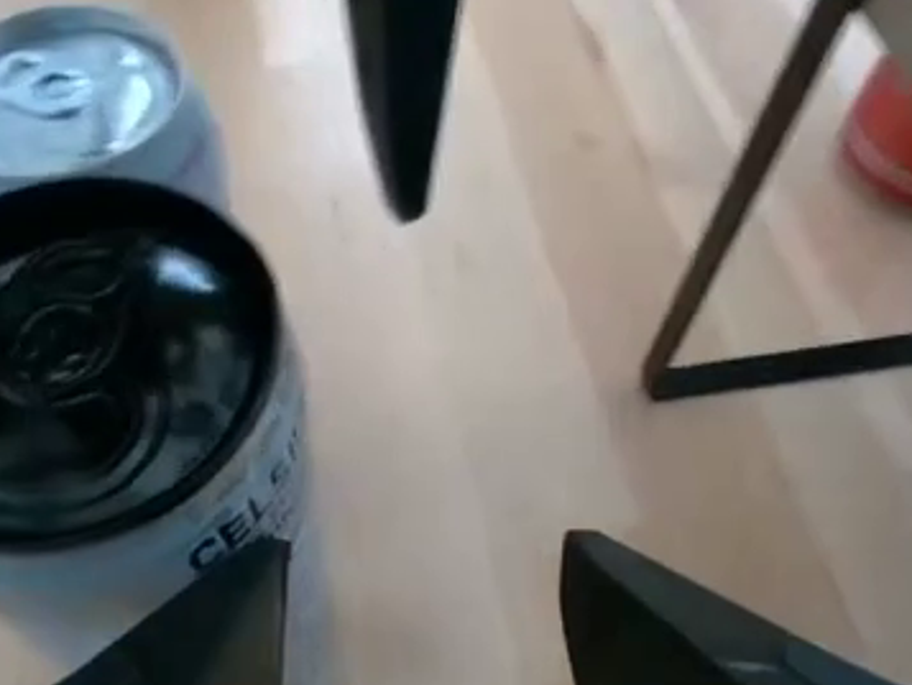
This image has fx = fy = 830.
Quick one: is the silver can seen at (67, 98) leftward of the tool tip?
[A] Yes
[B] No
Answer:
A
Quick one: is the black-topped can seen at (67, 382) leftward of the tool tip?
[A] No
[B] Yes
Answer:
B
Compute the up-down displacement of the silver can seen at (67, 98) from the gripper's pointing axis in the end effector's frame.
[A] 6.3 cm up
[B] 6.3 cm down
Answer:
A
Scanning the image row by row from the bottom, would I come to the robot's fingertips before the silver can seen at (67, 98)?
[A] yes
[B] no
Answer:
A
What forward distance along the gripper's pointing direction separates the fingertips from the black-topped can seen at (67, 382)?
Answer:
0.6 cm.
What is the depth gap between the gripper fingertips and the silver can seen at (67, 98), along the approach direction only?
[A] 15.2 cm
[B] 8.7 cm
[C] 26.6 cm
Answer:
B
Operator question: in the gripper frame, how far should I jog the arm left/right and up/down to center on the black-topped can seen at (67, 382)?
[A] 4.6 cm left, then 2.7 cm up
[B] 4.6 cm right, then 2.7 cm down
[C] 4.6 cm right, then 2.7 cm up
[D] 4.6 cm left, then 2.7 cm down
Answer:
A
